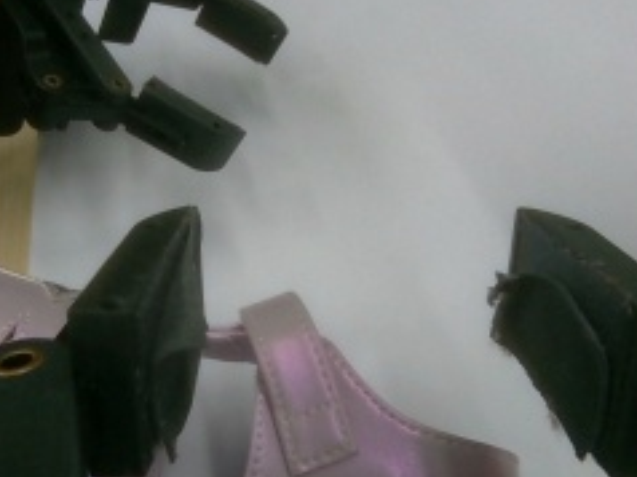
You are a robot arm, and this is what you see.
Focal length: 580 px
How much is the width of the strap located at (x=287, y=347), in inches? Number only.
0.5
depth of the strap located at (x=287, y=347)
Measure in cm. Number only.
12.3
